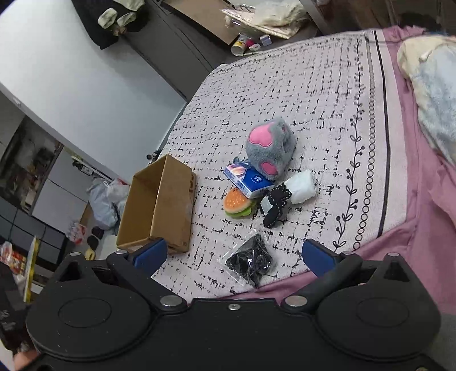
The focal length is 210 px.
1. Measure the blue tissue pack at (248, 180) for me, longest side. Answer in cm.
Approx. 7.3 cm
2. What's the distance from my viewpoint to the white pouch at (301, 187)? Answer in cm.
Approx. 29.1 cm
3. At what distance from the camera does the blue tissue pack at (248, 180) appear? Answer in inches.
Approx. 13.2 in
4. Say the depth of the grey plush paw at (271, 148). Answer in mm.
Approx. 318 mm
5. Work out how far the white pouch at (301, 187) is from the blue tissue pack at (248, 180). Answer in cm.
Approx. 8.5 cm
